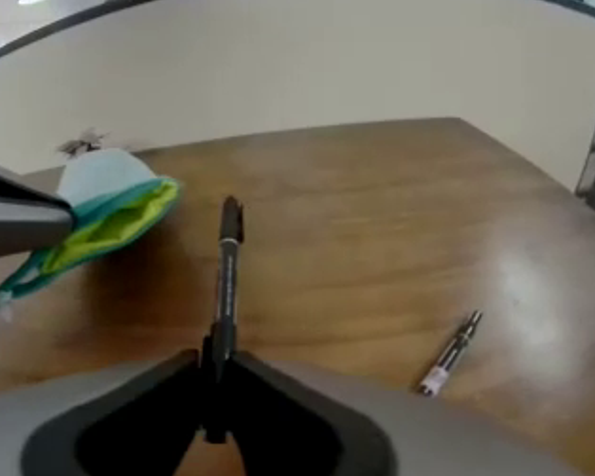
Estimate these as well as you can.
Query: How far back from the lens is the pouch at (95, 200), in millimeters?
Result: 168 millimeters.
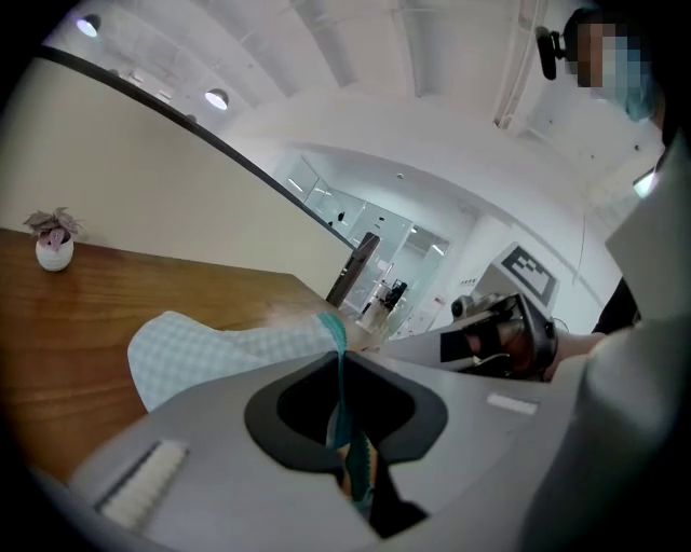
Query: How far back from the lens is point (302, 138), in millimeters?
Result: 2243 millimeters.
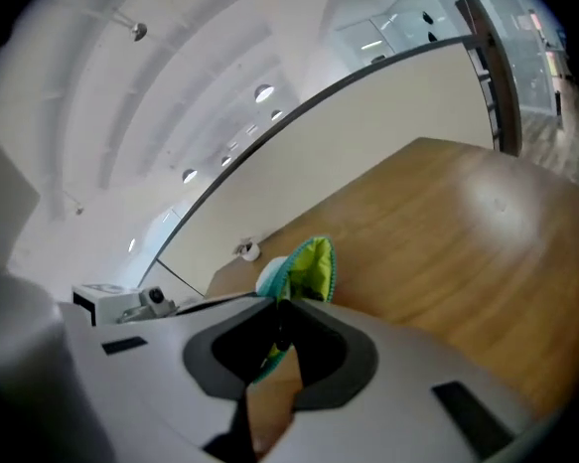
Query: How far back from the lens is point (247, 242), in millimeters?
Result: 469 millimeters.
